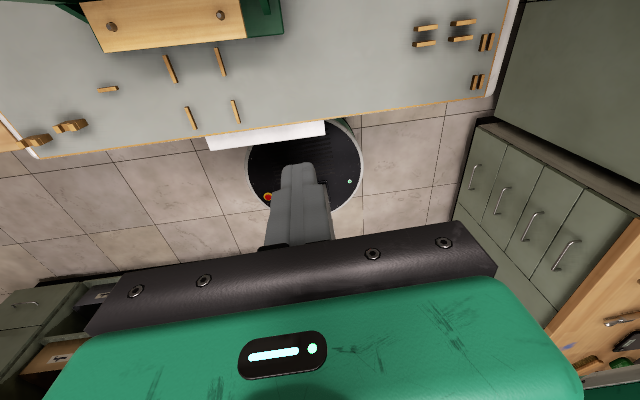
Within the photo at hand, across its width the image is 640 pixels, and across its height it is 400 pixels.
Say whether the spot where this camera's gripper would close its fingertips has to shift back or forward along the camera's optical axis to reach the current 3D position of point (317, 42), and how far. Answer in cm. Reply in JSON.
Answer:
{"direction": "forward", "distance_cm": 22.7}

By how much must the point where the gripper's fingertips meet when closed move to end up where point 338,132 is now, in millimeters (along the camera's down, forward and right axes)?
(-282, 927, 94)

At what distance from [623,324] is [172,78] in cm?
168.3

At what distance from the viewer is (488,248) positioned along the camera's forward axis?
132.6 centimetres

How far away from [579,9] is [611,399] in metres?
1.193

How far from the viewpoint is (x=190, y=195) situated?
1534 millimetres

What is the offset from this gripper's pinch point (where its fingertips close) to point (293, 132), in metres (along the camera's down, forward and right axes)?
(-0.121, 0.339, -0.041)

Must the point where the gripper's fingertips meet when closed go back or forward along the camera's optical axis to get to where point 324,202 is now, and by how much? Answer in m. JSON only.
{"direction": "back", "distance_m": 0.043}

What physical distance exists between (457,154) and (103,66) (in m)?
1.621

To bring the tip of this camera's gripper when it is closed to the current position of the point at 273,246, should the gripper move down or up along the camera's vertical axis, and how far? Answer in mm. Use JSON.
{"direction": "down", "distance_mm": 33}

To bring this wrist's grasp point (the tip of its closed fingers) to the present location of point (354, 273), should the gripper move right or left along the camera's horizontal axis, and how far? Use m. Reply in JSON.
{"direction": "right", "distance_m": 0.022}

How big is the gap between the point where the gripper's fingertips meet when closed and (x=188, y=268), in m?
0.097

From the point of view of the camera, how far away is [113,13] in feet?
0.955

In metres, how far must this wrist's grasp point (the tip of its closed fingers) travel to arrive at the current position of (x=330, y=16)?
0.335

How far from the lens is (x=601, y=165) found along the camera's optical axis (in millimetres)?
834

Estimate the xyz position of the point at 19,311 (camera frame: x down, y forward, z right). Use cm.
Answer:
(71.4, 158.9, -192.5)

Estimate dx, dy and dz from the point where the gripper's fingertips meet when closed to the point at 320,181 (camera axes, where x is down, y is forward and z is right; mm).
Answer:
(-76, 1059, 15)

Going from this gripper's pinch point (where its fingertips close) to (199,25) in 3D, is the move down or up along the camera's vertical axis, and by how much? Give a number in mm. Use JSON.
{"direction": "up", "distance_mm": 198}

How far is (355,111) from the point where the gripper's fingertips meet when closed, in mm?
338

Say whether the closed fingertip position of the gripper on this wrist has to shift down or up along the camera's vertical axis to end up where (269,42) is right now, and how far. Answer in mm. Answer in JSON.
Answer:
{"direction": "up", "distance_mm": 230}
